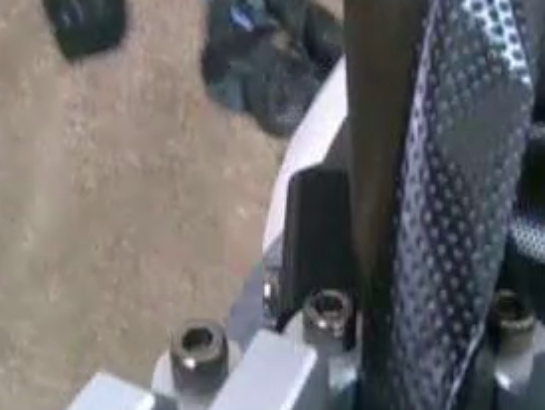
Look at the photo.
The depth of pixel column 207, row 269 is 503 millimetres.
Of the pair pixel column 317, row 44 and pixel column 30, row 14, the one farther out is pixel column 317, row 44.
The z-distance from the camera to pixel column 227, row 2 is 551 millimetres.
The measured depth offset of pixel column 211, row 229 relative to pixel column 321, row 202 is 387 millimetres.
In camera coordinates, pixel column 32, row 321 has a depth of 433 millimetres.
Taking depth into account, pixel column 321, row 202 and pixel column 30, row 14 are 401 millimetres apart.
